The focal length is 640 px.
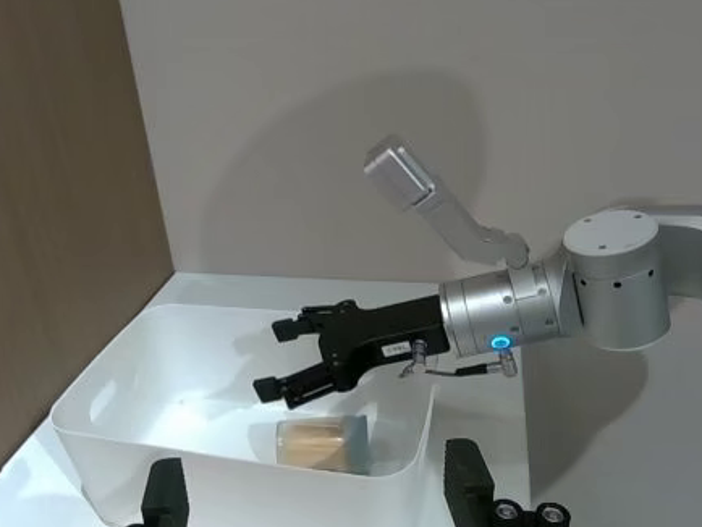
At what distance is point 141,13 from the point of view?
2.532 ft

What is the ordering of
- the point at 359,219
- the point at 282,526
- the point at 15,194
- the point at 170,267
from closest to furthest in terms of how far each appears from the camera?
the point at 282,526 → the point at 15,194 → the point at 359,219 → the point at 170,267

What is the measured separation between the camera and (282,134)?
0.82 m

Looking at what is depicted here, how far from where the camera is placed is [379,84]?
0.77m

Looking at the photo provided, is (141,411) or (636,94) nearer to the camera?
(141,411)

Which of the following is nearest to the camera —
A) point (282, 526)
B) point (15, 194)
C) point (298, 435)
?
point (282, 526)

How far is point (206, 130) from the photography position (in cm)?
83.4

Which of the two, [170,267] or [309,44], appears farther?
[170,267]

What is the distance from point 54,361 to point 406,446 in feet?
1.29

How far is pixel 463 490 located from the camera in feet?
0.56

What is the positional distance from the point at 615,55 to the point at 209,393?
571 millimetres

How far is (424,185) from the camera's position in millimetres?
416

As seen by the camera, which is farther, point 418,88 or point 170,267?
point 170,267

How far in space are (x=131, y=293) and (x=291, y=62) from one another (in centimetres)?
37.0

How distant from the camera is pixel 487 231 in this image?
45.3 cm

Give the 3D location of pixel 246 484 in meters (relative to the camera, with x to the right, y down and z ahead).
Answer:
(-0.076, 0.160, 0.456)

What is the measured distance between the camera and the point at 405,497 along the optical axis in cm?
45.4

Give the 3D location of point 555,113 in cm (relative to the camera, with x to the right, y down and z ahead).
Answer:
(23.3, -17.2, 75.5)

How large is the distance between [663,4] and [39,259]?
2.311ft

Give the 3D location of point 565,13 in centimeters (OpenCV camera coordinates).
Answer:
(22.8, -26.8, 70.3)

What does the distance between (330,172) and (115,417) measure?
0.41 meters

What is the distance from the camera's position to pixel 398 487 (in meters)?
0.44

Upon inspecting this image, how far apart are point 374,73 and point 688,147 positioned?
1.192 feet
